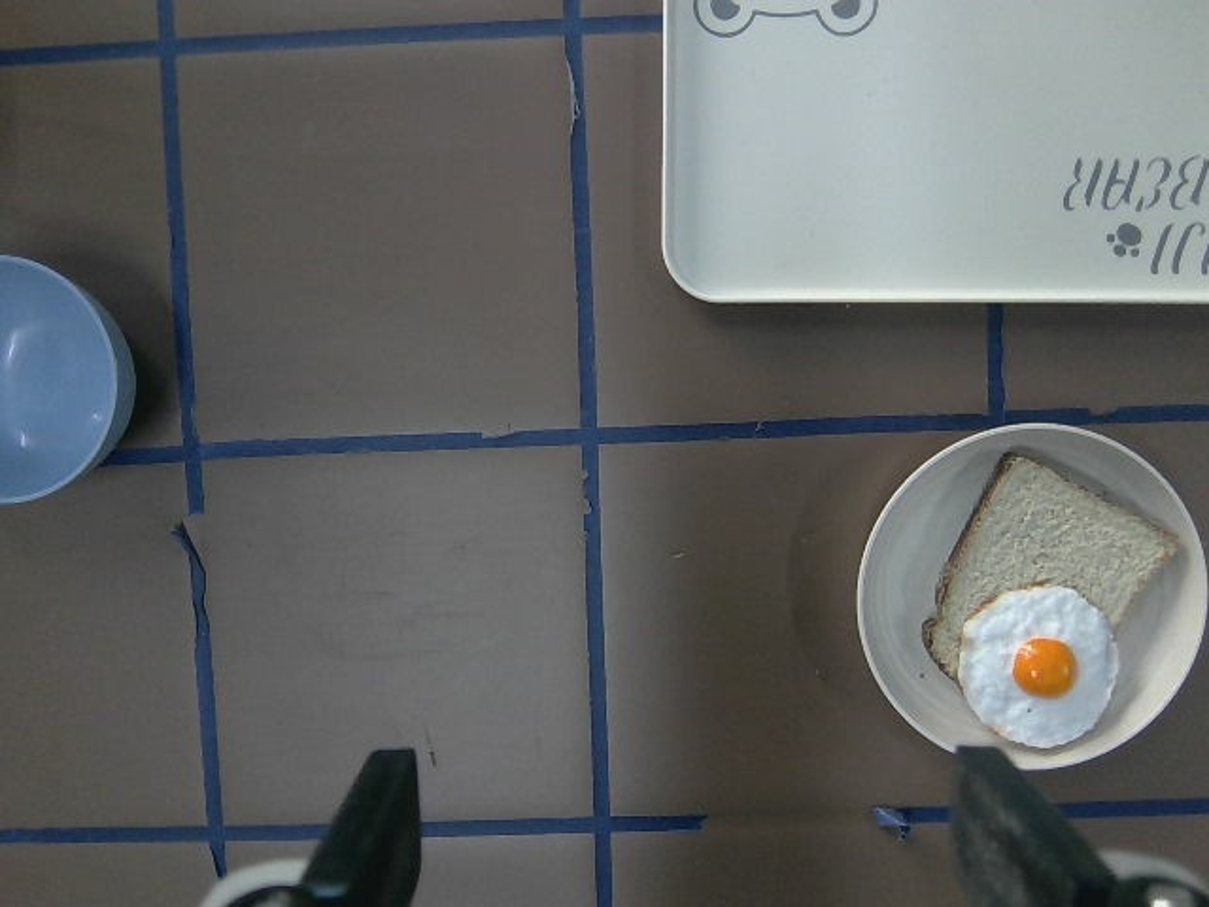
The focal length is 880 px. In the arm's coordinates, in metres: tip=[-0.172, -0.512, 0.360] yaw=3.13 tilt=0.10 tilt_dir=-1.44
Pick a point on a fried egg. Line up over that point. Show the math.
Fried egg: pixel (1039, 647)
Spot straight below the gripper: (645, 543)
Error right in the image ≈ 0.218 m
Error up in the image ≈ -0.057 m
Image right, in the arm's axes = (cos(yaw), sin(yaw)) = (cos(3.13), sin(3.13)) = (-1.000, 0.012)
Image up, in the arm's axes = (-sin(yaw), cos(yaw)) = (-0.012, -1.000)
Move = error right × image right + error up × image up = 0.218 × (-1.000, 0.012) + (-0.057) × (-0.012, -1.000) = (-0.217, 0.060) m
New position = tip + move = (-0.172, -0.512) + (-0.217, 0.060) = (-0.389, -0.452) m
Distance to move = √((-0.217)² + 0.060²) = 0.225 m
Lined up already (within 0.02 m)? 0.225 ≥ 0.02, so no
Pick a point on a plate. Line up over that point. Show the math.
Plate: pixel (913, 537)
Spot straight below the gripper: (645, 543)
Error right in the image ≈ 0.157 m
Error up in the image ≈ 0.002 m
Image right, in the arm's axes = (cos(yaw), sin(yaw)) = (cos(3.13), sin(3.13)) = (-1.000, 0.012)
Image up, in the arm's axes = (-sin(yaw), cos(yaw)) = (-0.012, -1.000)
Move = error right × image right + error up × image up = 0.157 × (-1.000, 0.012) + 0.002 × (-0.012, -1.000) = (-0.157, 0.000) m
New position = tip + move = (-0.172, -0.512) + (-0.157, 0.000) = (-0.329, -0.512) m
Distance to move = √((-0.157)² + 0.000²) = 0.157 m
Lined up already (within 0.02 m)? 0.157 ≥ 0.02, so no
